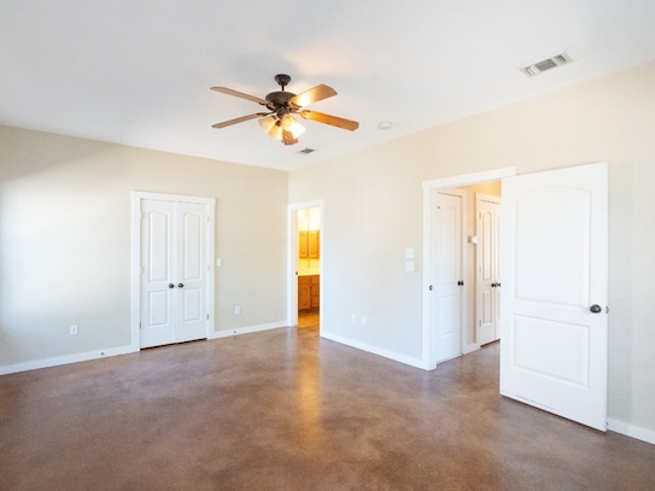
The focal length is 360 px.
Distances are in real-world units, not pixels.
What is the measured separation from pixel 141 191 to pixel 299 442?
3.95 metres

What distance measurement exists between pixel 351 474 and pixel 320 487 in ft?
0.75

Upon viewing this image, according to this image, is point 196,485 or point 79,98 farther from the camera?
point 79,98

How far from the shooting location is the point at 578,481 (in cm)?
220

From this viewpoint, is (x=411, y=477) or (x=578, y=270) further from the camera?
(x=578, y=270)

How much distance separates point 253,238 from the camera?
6.11 m

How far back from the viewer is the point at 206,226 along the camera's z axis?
5.57m

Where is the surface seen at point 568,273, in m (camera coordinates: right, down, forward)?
(1.99, 0.23, 2.99)

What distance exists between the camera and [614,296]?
282cm

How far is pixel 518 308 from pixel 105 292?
4.81 metres

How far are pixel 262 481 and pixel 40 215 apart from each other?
158 inches

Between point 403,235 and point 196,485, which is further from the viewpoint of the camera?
point 403,235

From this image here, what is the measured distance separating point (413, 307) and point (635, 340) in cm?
209

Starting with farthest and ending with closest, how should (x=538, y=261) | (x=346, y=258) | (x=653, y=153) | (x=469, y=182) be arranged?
(x=346, y=258)
(x=469, y=182)
(x=538, y=261)
(x=653, y=153)

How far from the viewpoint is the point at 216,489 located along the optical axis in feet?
7.09

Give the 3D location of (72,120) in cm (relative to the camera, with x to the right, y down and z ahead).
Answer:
(-272, -134, 391)

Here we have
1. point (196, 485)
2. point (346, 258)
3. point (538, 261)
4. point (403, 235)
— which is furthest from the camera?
point (346, 258)

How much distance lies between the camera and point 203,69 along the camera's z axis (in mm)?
2792

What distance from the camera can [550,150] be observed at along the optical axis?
3166 millimetres

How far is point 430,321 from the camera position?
4.21 meters

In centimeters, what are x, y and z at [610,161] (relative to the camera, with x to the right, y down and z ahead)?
(221, -66, 283)

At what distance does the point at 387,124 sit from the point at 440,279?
1915mm

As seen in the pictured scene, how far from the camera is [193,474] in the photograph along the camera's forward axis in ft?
7.53
